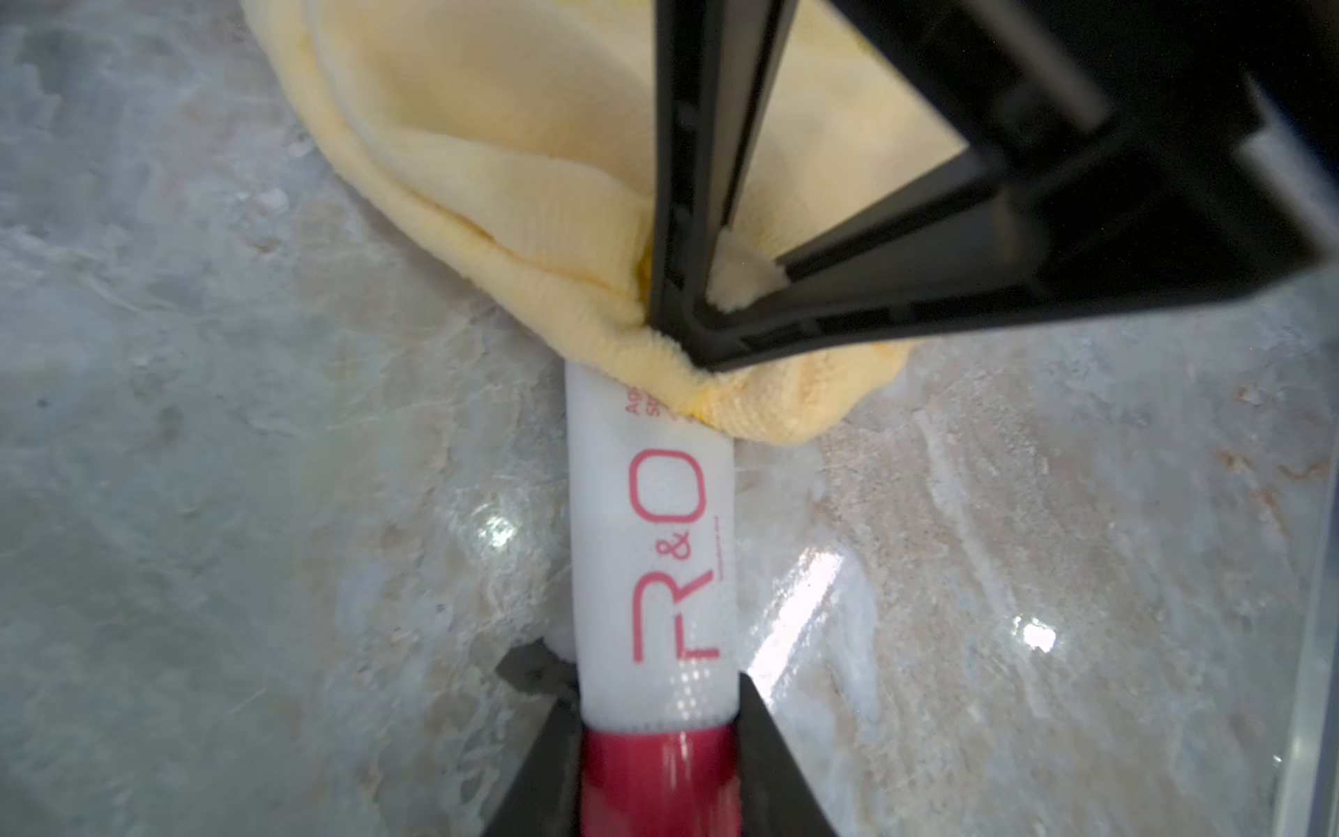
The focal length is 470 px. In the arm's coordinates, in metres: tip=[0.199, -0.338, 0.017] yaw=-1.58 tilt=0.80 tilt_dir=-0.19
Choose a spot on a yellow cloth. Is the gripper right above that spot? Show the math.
Yellow cloth: pixel (476, 109)
Spot straight below the gripper: (662, 686)
Error right in the image ≈ -0.044 m
Error up in the image ≈ 0.110 m
Image right, in the arm's axes = (cos(yaw), sin(yaw)) = (cos(-1.58), sin(-1.58)) = (-0.009, -1.000)
Image up, in the arm's axes = (-sin(yaw), cos(yaw)) = (1.000, -0.009)
Move = error right · image right + error up · image up = -0.044 · (-0.009, -1.000) + 0.110 · (1.000, -0.009) = (0.110, 0.043) m
Goal = tip + move = (0.199, -0.338) + (0.110, 0.043) = (0.309, -0.295) m
Distance to move = √(0.110² + 0.043²) = 0.118 m
Lined up (within 0.02 m)? 0.118 ≥ 0.02, so no
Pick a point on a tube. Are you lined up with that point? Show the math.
Tube: pixel (653, 463)
Spot straight below the gripper: (662, 686)
Error right in the image ≈ -0.006 m
Error up in the image ≈ 0.038 m
Image right, in the arm's axes = (cos(yaw), sin(yaw)) = (cos(-1.58), sin(-1.58)) = (-0.009, -1.000)
Image up, in the arm's axes = (-sin(yaw), cos(yaw)) = (1.000, -0.009)
Move = error right · image right + error up · image up = -0.006 · (-0.009, -1.000) + 0.038 · (1.000, -0.009) = (0.038, 0.006) m
Goal = tip + move = (0.199, -0.338) + (0.038, 0.006) = (0.237, -0.332) m
Distance to move = √(0.038² + 0.006²) = 0.038 m
Lined up (within 0.02 m)? 0.038 ≥ 0.02, so no
